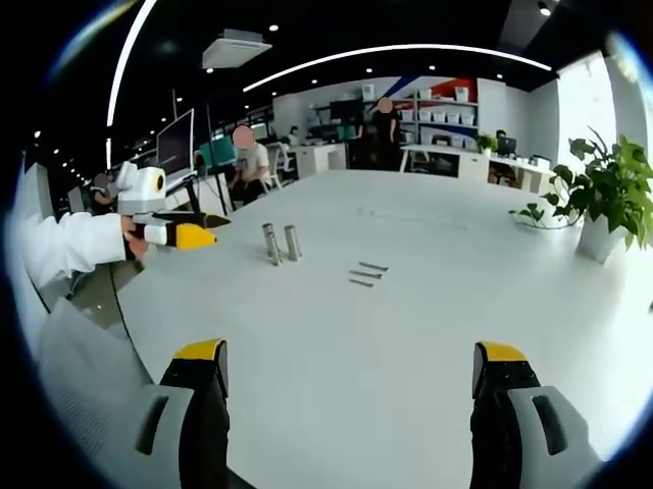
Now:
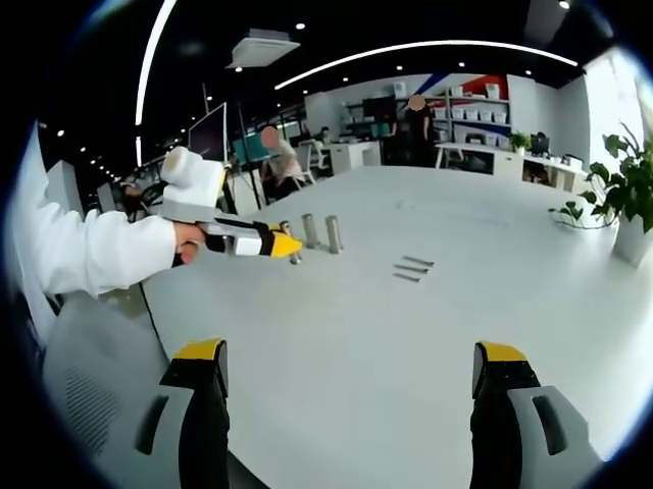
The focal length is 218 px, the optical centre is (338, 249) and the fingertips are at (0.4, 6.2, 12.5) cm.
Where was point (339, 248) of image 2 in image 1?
[297, 255]
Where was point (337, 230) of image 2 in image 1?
[295, 239]
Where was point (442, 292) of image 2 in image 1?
[395, 297]
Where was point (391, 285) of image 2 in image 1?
[346, 292]
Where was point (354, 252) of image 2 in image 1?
[312, 258]
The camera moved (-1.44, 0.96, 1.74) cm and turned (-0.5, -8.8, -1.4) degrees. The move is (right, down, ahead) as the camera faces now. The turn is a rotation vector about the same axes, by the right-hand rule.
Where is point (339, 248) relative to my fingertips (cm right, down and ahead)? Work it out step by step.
In image 1: (297, 255)
Lens distortion: small
Corrected for the turn = (297, 255) rotated by (0.5, 8.8, 1.4) degrees = (331, 252)
Parallax in x = 331 - 339 = -8 px, too small to triangulate
Depth by eye ≈ 38.5 cm
Right of the camera = (x - centre x) · depth / focal length = (339 - 338) · 38.5 / 218 = 0.2 cm
Down from the camera = (y - centre y) · depth / focal length = (248 - 249) · 38.5 / 218 = -0.2 cm
Offset = (right, down, depth) - fingertips = (0.2, -0.2, 38.5) - (0.4, 6.2, 12.5) = (-0.2, -6.4, 26.0) cm
Between the fingers? no
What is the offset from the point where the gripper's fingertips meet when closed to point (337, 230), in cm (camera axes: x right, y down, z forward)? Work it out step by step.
In image 1: (295, 239)
Lens distortion: small
Corrected for the turn = (295, 239) rotated by (0.5, 8.8, 1.4) degrees = (329, 237)
Parallax in x = 329 - 337 = -8 px, too small to triangulate
Depth by eye ≈ 37.1 cm
Right of the camera = (x - centre x) · depth / focal length = (337 - 338) · 37.1 / 218 = -0.2 cm
Down from the camera = (y - centre y) · depth / focal length = (230 - 249) · 37.1 / 218 = -3.2 cm
Offset = (right, down, depth) - fingertips = (-0.2, -3.2, 37.1) - (0.4, 6.2, 12.5) = (-0.6, -9.4, 24.6) cm
Between the fingers? no
